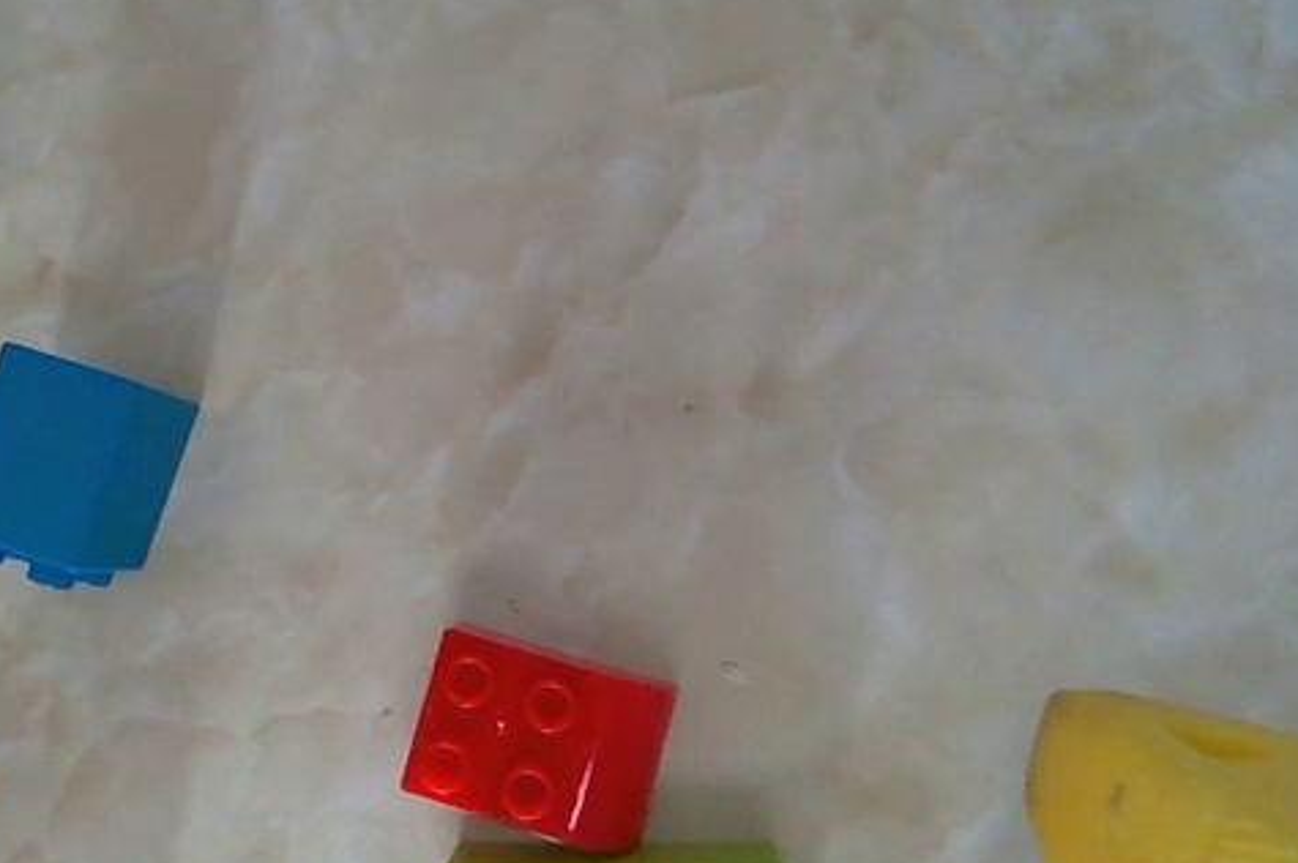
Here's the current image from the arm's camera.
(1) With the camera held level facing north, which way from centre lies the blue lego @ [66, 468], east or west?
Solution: west
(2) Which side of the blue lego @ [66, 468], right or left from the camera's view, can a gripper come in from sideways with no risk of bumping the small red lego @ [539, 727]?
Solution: left
